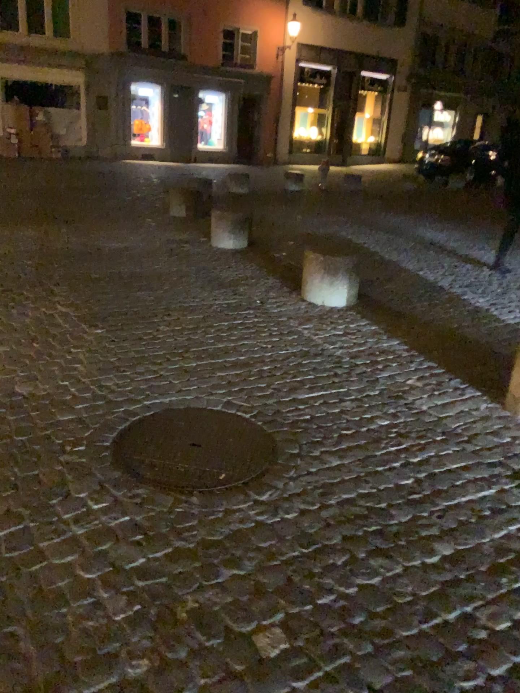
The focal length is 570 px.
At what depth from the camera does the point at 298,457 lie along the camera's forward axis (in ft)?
8.31

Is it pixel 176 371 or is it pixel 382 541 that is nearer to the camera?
pixel 382 541

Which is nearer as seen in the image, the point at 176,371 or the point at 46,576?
the point at 46,576

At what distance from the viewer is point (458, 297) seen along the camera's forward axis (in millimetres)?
4969

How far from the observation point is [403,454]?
2627mm

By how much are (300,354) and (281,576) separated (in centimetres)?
198

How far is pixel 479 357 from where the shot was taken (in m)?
3.80

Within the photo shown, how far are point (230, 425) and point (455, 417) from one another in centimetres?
122

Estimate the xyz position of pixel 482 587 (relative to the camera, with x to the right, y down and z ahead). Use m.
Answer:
(0.74, 0.82, 1.87)

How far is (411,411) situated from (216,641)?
5.89 ft

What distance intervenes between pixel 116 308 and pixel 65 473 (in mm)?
2143

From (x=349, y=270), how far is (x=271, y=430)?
2473 mm

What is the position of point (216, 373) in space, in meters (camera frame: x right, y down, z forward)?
(-0.25, 0.20, 3.31)

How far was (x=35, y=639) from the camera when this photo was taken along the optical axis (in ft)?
5.16

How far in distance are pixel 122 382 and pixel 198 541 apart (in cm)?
135

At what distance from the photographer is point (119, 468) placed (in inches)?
92.6

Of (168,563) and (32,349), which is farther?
(32,349)

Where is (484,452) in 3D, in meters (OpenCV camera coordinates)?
(1.08, 0.54, 2.71)

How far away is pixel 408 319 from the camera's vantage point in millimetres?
4480

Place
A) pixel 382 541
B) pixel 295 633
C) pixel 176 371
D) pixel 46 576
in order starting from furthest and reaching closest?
pixel 176 371
pixel 382 541
pixel 46 576
pixel 295 633

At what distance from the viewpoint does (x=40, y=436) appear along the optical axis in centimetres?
255

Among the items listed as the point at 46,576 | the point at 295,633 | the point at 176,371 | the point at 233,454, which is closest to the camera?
the point at 295,633

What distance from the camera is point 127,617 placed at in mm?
1651
